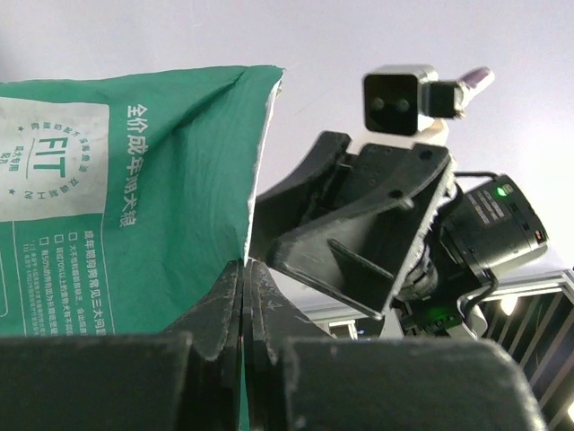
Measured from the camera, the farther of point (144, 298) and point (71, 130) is point (144, 298).
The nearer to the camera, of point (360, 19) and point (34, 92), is point (34, 92).
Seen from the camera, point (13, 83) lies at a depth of 15.1 cm.
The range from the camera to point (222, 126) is 16.4 cm.
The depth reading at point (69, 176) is 14.3 cm.
